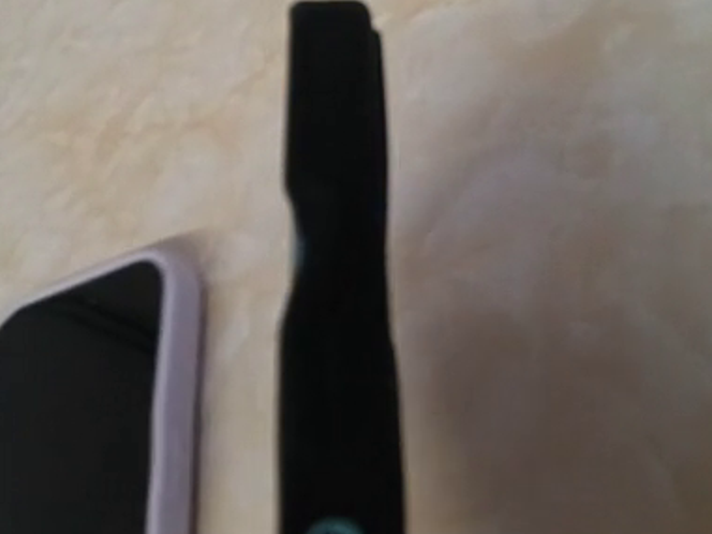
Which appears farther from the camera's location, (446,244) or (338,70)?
(446,244)

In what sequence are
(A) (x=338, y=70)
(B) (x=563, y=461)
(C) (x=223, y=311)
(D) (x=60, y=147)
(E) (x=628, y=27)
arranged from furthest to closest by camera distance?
(D) (x=60, y=147) > (C) (x=223, y=311) > (E) (x=628, y=27) > (B) (x=563, y=461) > (A) (x=338, y=70)

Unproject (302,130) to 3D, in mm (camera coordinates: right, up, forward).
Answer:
(-6, 17, 116)

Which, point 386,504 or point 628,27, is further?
point 628,27

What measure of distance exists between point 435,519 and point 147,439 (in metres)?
0.070

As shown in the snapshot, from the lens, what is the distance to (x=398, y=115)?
0.224 metres

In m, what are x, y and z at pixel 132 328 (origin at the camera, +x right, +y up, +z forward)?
(-0.054, -0.015, 0.227)

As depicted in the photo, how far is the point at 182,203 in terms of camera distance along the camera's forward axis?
0.833ft

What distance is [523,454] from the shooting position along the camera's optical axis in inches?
6.78

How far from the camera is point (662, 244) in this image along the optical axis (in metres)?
0.174

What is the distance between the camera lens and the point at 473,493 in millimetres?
174

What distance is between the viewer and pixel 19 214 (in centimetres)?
29.8

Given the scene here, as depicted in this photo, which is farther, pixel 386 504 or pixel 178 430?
pixel 178 430

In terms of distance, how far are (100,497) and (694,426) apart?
13.0 centimetres

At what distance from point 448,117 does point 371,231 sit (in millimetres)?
116

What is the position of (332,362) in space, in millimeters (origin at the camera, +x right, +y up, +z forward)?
(-2, -9, 93)

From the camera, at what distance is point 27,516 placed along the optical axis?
0.222 meters

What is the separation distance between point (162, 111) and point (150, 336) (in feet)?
0.272

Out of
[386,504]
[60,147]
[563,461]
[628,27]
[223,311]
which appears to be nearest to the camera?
[386,504]

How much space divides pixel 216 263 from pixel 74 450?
58 millimetres

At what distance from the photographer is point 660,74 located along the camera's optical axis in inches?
7.44

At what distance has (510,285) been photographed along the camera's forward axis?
189 millimetres

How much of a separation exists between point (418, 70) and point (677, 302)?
0.090m
